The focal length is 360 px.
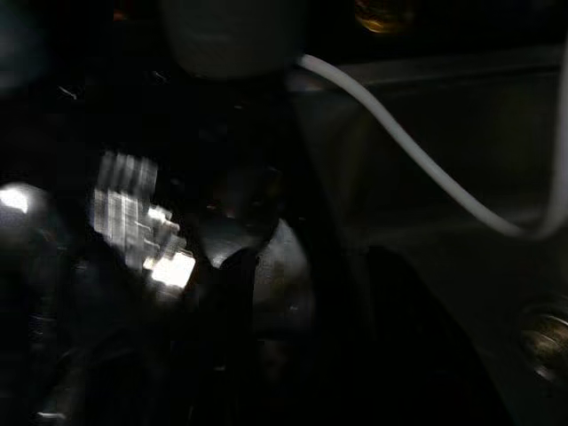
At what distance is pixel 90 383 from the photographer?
0.112 m

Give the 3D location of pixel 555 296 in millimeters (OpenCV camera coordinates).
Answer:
(289, 92, 388)

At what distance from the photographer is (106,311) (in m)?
0.122

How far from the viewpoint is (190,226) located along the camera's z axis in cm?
14.3

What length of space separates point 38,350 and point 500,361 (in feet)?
1.291

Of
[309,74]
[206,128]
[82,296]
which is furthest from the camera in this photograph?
[309,74]

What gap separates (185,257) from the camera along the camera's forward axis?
134mm

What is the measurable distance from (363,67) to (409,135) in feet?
0.246

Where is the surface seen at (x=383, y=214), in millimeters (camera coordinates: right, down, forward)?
(107, 3, 397)

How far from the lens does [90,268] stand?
0.131 metres

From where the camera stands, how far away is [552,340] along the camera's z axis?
36.7 centimetres

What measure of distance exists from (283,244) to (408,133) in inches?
9.10

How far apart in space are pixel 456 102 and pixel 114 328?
12.66 inches

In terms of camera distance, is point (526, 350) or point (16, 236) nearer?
point (16, 236)

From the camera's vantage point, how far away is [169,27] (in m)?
0.249

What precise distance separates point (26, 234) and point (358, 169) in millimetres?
252

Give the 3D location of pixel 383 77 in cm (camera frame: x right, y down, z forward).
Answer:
(8.2, -11.2, 30.4)

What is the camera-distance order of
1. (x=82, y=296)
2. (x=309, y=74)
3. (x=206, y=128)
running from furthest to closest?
(x=309, y=74), (x=206, y=128), (x=82, y=296)

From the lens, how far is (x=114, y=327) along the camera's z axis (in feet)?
0.391

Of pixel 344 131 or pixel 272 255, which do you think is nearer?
pixel 272 255

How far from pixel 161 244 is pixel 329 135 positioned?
19.1cm

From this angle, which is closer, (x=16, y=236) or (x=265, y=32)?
(x=16, y=236)

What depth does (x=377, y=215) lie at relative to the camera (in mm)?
395
